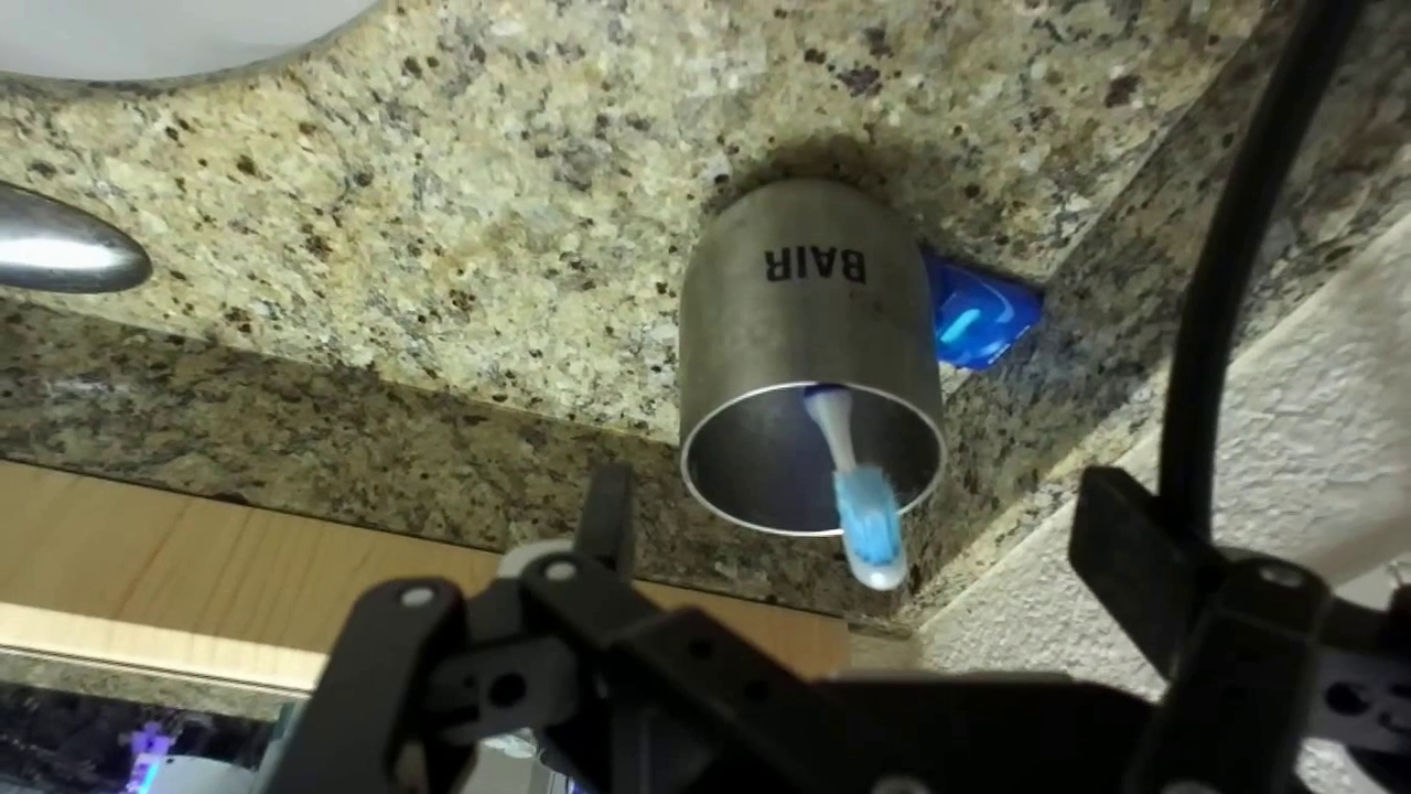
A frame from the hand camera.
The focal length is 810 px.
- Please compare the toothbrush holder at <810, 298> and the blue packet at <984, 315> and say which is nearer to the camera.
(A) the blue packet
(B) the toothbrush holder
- B
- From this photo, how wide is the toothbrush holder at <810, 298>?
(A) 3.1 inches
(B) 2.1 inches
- A
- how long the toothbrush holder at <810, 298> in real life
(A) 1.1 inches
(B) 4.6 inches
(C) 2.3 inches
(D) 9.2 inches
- B
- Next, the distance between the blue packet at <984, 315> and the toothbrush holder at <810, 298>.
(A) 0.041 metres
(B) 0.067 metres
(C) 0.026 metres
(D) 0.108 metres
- D
